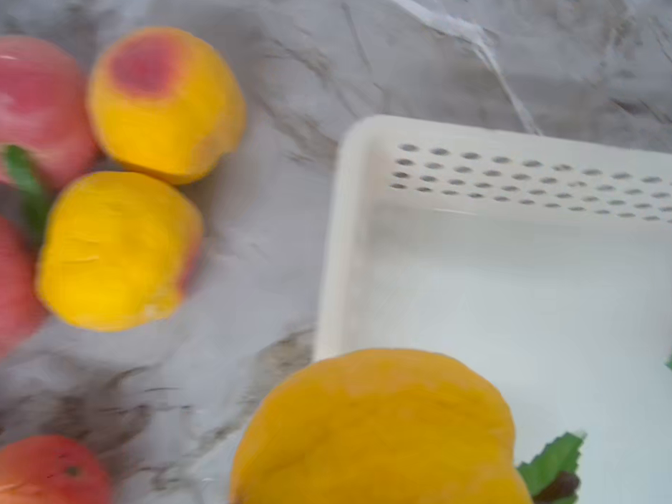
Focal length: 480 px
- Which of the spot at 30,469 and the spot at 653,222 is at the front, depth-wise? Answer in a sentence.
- The spot at 30,469 is nearer the lens.
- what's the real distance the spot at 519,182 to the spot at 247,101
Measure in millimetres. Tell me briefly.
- roughly 167 millimetres
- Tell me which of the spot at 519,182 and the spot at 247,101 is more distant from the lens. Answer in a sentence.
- The spot at 247,101 is more distant.
